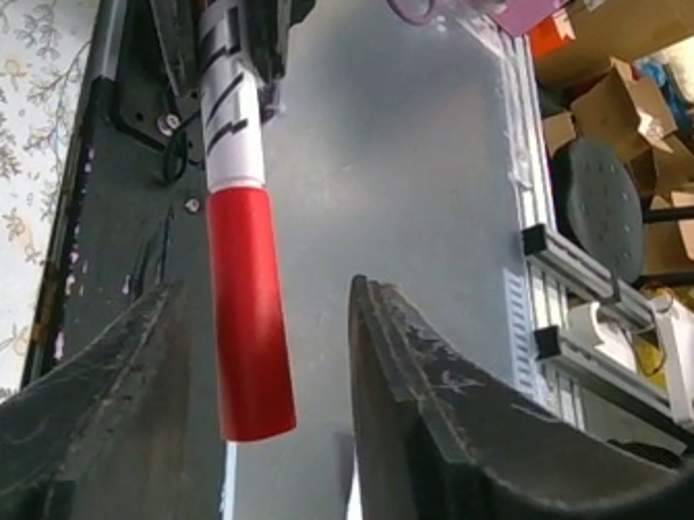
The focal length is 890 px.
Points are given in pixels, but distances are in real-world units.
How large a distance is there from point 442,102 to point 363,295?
77.3cm

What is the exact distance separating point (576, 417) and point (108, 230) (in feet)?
1.859

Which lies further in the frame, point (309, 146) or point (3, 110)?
point (309, 146)

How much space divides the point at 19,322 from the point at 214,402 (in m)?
0.132

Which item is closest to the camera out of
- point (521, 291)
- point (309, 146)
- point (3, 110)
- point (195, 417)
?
point (3, 110)

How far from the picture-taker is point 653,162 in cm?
338.9

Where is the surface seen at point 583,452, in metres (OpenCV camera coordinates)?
(0.021, 0.017, 0.082)

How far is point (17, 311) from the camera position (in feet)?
1.460

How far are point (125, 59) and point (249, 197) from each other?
432 mm

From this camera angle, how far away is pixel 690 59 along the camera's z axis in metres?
3.713

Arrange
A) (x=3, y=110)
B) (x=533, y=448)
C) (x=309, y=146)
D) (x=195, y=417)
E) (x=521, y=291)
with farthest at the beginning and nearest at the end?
1. (x=521, y=291)
2. (x=309, y=146)
3. (x=195, y=417)
4. (x=3, y=110)
5. (x=533, y=448)

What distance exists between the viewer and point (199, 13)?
156 millimetres

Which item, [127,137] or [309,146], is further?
[309,146]

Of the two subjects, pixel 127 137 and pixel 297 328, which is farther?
pixel 297 328

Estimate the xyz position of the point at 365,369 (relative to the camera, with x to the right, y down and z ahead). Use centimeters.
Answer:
(0.2, 1.2, 10.1)

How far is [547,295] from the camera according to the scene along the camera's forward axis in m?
0.938

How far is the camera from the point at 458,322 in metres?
0.778

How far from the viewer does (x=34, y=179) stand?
475 mm

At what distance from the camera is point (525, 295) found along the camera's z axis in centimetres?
89.5

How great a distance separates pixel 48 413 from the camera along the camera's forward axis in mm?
86

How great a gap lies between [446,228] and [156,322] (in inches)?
27.85

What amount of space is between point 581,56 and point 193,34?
11.667 ft

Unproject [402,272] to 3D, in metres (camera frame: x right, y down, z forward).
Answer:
(0.044, 0.009, 0.733)
